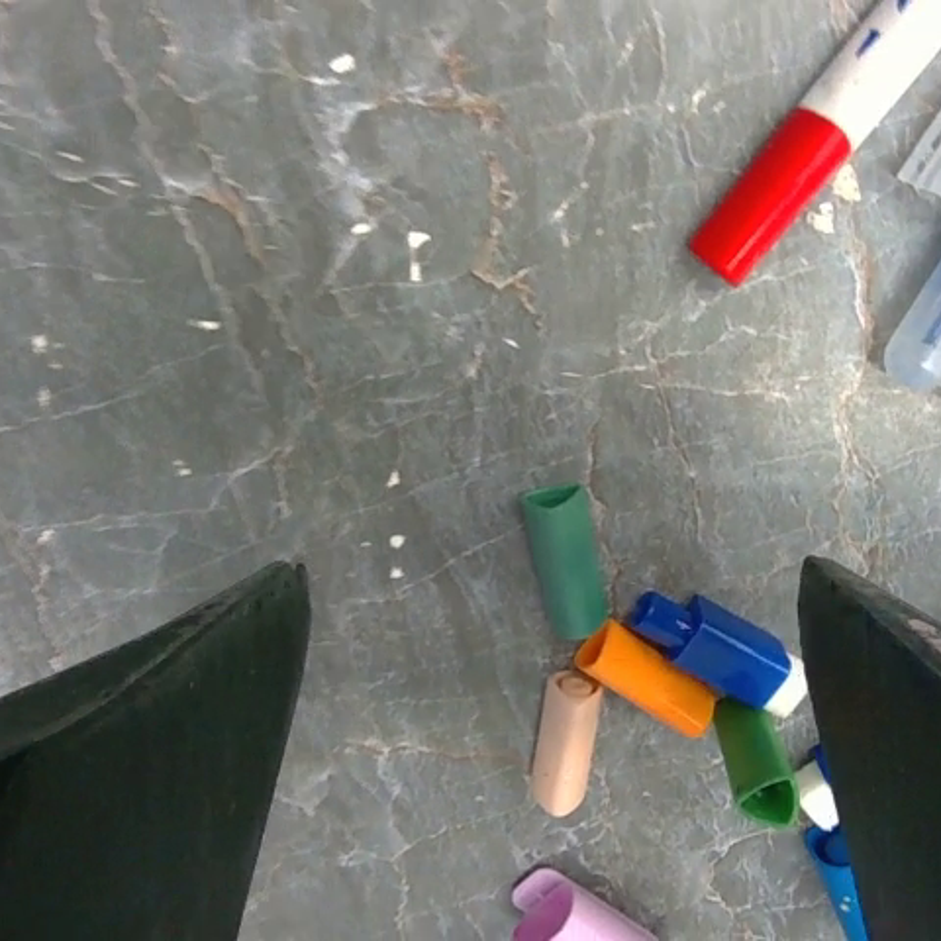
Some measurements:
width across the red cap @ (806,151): 0.011 m.
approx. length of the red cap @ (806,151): 0.030 m.
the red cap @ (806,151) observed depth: 0.141 m.
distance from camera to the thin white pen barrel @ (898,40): 0.140 m.
